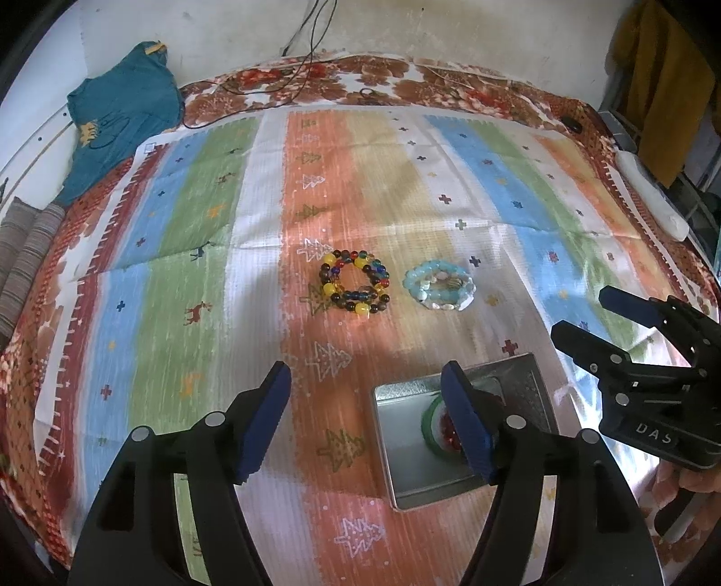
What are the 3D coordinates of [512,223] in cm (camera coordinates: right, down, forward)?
(22.4, -11.2, 36.8)

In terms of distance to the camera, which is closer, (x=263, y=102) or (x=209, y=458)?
(x=209, y=458)

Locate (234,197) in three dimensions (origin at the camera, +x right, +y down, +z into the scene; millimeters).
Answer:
(-193, -147, 355)

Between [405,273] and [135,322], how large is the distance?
333 millimetres

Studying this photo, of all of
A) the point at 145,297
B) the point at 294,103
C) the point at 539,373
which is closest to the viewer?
the point at 539,373

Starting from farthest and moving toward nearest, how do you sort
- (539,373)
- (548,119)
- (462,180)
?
(548,119) > (462,180) > (539,373)

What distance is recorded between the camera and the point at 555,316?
0.294 m

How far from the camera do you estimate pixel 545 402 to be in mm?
179

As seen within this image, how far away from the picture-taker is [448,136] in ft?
1.634

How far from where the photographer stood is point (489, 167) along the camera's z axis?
17.69 inches

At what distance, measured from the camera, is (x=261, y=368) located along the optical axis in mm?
238

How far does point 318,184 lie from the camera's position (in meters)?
0.379

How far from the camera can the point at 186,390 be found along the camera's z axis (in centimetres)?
21.8

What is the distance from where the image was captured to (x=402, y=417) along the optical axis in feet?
0.747

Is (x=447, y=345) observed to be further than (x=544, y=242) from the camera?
No

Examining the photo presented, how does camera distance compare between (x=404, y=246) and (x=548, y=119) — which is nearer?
(x=404, y=246)

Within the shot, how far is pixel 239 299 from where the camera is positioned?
275 millimetres

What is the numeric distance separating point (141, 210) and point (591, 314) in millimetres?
736

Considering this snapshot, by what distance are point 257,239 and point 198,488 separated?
0.312m

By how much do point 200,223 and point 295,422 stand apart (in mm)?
293

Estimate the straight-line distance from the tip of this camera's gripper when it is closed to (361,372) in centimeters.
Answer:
12.5

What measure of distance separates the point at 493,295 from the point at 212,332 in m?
0.314

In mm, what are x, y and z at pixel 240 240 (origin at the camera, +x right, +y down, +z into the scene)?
(-154, -70, 313)

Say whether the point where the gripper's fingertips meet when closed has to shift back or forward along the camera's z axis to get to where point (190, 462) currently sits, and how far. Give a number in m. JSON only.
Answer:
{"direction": "back", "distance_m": 0.078}

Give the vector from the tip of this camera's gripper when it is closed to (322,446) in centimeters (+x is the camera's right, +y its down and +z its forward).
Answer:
(-3.6, 9.1, 7.7)

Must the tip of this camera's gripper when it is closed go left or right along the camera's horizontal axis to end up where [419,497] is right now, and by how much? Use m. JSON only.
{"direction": "right", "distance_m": 0.044}

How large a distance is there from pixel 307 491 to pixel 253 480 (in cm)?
4.6
